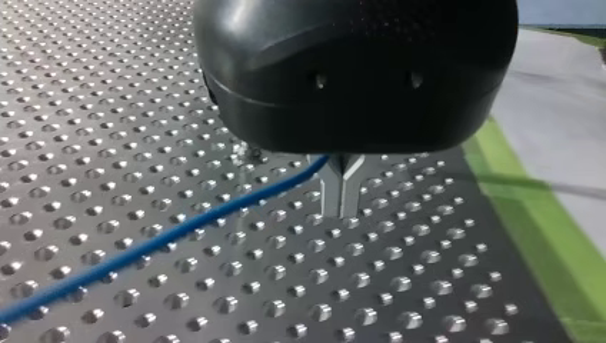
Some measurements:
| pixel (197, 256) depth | 7.9 in |
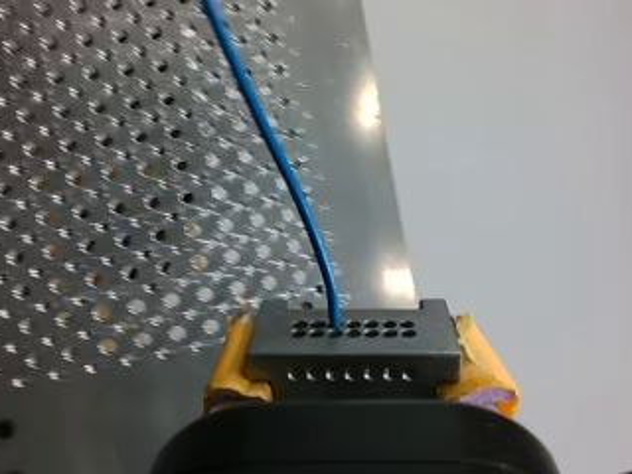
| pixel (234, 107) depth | 14.8 in |
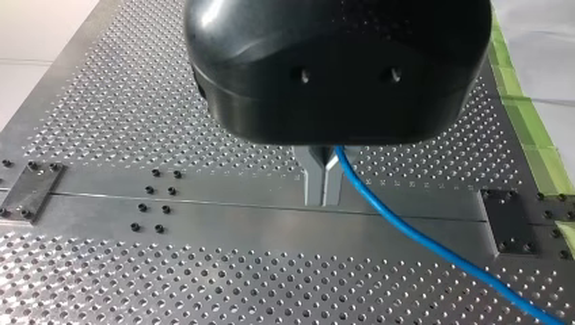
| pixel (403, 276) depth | 19.0 in |
